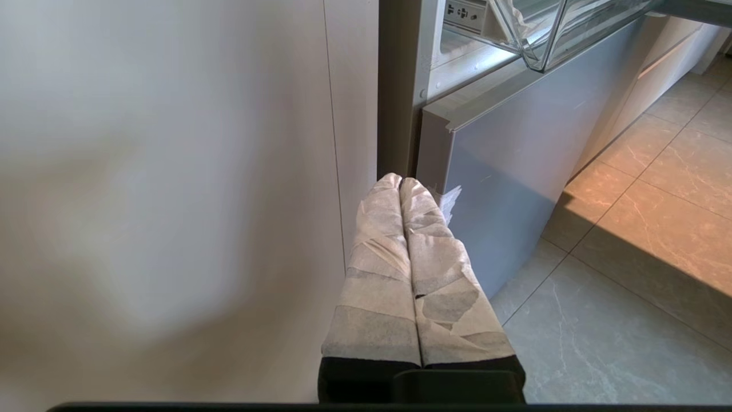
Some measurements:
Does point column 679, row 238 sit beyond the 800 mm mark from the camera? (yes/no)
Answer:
Yes
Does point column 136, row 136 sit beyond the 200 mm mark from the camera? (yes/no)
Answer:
Yes
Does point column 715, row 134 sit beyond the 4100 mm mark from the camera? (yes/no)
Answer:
No
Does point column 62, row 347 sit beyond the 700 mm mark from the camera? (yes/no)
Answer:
No
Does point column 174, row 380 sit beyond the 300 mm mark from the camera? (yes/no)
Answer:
Yes
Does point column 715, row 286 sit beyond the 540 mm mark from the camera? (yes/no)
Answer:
Yes
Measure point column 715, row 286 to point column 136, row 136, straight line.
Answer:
About 1617 mm
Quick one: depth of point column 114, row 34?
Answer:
About 230 mm
